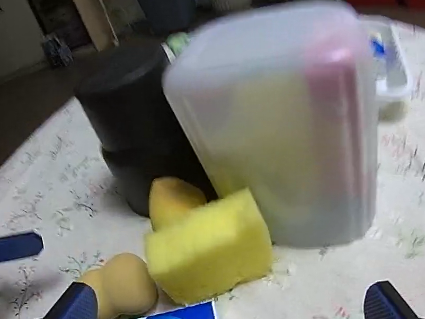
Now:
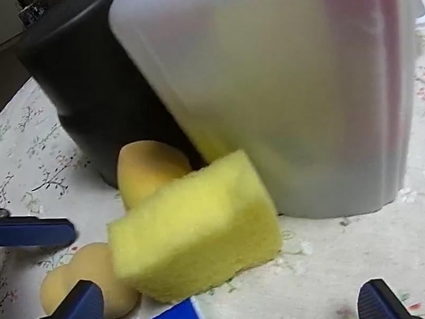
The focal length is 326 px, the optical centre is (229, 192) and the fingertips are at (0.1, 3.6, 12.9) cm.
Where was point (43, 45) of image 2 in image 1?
[103, 94]
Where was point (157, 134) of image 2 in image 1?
[182, 173]
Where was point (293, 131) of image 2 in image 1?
[284, 178]
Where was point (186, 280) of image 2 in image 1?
[198, 285]
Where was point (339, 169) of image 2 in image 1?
[317, 210]
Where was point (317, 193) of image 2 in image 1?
[301, 226]
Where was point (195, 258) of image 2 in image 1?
[209, 265]
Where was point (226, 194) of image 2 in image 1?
[235, 219]
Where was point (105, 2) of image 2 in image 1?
[156, 69]
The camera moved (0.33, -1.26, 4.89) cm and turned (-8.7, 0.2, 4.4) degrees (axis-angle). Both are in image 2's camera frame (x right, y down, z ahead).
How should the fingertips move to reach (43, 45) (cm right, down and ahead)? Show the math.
Match in image 1: (103, 94)
Lens distortion: too large to triangulate
Depth ≈ 12.4 cm
Right of the camera ≈ -8.8 cm
Down from the camera ≈ -7.0 cm
Offset = (right, down, depth) - fingertips = (-8.8, -7.0, 12.4) - (0.1, 3.6, 12.9) = (-8.9, -10.6, -0.5) cm
If I closed now, would that point be between the fingertips? no
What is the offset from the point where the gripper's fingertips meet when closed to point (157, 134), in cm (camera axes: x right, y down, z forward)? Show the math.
Match in image 1: (182, 173)
Lens distortion: too large to triangulate
Depth ≈ 17.5 cm
Right of the camera ≈ -4.0 cm
Down from the camera ≈ -3.2 cm
Offset = (right, down, depth) - fingertips = (-4.0, -3.2, 17.5) - (0.1, 3.6, 12.9) = (-4.1, -6.8, 4.6) cm
If I closed now, would that point be between the fingertips? no
